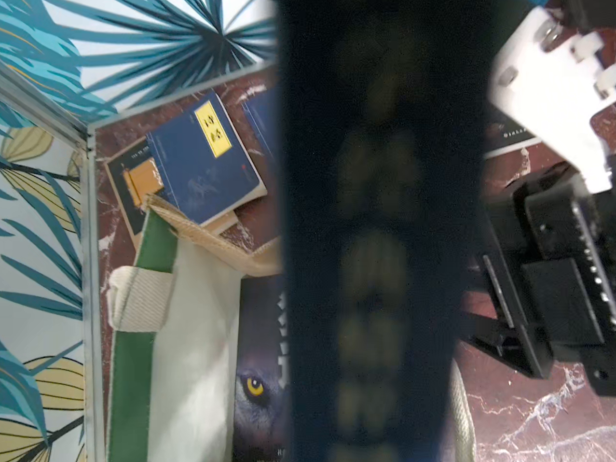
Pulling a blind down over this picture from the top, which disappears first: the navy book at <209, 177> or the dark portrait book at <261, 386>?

the navy book

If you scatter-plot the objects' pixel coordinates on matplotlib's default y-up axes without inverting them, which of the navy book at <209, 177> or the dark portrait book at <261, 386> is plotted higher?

the dark portrait book

